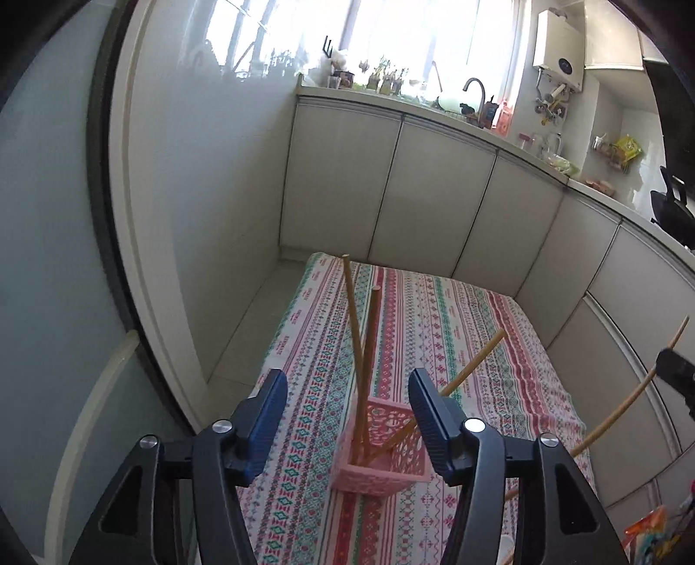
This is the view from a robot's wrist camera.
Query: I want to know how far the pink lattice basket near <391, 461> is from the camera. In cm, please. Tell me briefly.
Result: 27.8 centimetres or so.
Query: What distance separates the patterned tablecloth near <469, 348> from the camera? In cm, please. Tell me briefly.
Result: Around 48.7 centimetres.
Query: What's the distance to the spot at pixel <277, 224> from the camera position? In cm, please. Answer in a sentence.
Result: It's about 105.2 centimetres away.
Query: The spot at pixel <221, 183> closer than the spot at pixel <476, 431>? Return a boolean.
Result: false
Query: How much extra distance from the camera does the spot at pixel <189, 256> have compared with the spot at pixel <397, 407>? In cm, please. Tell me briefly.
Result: About 22.7 centimetres further away.
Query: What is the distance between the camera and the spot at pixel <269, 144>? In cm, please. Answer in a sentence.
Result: It's 70.1 centimetres away.
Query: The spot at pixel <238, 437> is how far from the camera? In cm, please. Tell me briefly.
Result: Roughly 7.1 centimetres from the viewpoint.
